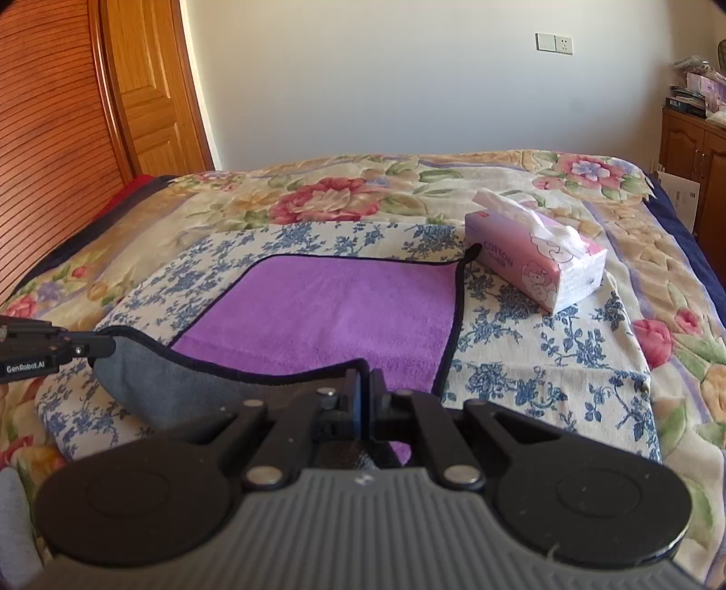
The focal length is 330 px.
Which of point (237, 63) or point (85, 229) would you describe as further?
point (237, 63)

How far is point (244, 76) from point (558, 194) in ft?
5.712

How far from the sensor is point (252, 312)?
14.31 inches

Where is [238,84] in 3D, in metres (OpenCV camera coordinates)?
(-0.721, -1.215, 1.544)

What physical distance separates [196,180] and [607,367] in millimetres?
1126

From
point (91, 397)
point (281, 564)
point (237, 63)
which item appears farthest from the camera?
point (237, 63)

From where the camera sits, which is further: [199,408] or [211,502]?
[199,408]

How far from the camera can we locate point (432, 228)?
1.545 feet

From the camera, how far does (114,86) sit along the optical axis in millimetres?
681

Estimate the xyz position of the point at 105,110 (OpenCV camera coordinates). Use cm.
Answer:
(-82.1, -59.3, 69.7)

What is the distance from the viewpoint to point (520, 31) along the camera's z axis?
101.0cm

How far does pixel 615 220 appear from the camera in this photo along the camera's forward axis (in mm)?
485

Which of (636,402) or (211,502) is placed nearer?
(211,502)

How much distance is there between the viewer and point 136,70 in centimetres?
113.6

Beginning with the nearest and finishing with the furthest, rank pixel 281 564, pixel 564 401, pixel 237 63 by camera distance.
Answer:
pixel 281 564
pixel 564 401
pixel 237 63

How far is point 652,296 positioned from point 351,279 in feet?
1.315

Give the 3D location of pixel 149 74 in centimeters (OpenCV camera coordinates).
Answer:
(-115.8, -119.8, 122.2)

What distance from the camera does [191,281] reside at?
1.518 feet

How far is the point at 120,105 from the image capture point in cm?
73.0

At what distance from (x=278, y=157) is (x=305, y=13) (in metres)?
0.856

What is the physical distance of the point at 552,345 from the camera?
10.67 inches

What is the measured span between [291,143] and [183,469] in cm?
191.3

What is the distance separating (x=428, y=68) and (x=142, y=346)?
1581 mm
